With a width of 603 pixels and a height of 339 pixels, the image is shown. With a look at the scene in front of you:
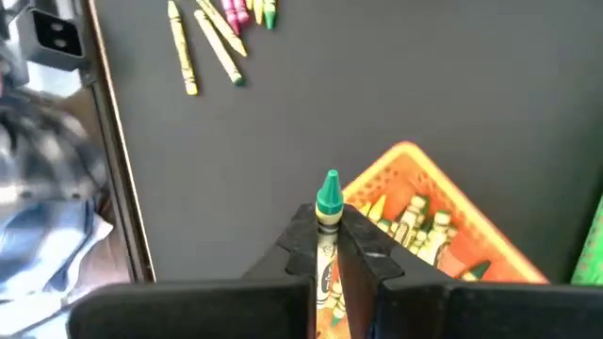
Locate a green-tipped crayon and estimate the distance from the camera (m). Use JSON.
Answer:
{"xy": [329, 192], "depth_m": 0.088}

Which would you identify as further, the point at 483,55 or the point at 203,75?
the point at 203,75

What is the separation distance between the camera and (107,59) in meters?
0.331

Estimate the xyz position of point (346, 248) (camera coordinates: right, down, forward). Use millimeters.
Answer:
(12, 22, 82)

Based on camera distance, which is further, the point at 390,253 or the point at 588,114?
the point at 588,114

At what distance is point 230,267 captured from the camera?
0.271 metres

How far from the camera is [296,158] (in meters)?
0.244

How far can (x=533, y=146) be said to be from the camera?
183mm

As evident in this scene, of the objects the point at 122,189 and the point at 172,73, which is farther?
the point at 122,189

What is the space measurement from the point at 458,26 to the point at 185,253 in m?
0.291

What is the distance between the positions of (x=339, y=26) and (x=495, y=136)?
132 millimetres

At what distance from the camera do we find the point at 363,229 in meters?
0.081

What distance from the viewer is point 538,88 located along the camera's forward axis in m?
0.181

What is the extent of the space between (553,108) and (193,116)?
0.271 meters

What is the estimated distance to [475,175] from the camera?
7.68 inches

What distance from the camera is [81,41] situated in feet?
1.053

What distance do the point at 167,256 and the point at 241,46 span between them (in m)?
0.212

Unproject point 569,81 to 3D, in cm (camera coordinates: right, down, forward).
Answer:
(15.6, -5.0, 17.5)
